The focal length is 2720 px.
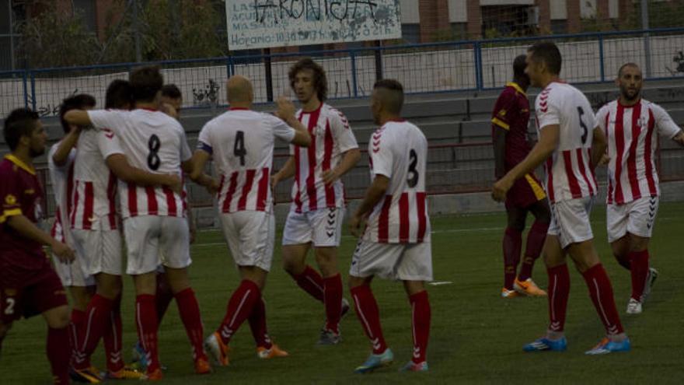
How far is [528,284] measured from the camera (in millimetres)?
25625

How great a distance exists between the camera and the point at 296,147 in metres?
21.3

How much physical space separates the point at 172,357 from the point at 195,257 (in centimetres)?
1830

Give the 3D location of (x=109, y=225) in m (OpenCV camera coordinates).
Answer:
(-1.52, 0.22, 17.83)

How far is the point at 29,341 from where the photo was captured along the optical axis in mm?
22750

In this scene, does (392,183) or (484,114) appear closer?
(392,183)

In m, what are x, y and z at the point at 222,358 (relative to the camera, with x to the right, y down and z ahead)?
(-0.84, 1.16, 19.02)

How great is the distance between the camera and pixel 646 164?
904 inches

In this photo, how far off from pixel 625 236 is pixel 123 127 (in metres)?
6.78

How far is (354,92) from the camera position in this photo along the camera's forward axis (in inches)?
2306

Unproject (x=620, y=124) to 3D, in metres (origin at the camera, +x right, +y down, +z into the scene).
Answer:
(2.35, -0.58, 22.86)

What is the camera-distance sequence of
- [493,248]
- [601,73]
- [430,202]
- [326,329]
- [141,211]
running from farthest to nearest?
[601,73] → [430,202] → [493,248] → [326,329] → [141,211]

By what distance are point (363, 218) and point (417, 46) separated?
39.8m

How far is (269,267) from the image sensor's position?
63.4 ft

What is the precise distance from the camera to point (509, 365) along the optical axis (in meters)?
18.0

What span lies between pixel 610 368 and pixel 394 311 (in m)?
7.14

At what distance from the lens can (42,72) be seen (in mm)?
59062

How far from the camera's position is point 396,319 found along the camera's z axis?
2331 cm

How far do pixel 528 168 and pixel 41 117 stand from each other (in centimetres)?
4134

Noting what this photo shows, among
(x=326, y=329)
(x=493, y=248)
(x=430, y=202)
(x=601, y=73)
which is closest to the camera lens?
(x=326, y=329)

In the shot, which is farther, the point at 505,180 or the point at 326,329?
the point at 326,329

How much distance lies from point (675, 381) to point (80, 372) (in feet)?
14.3
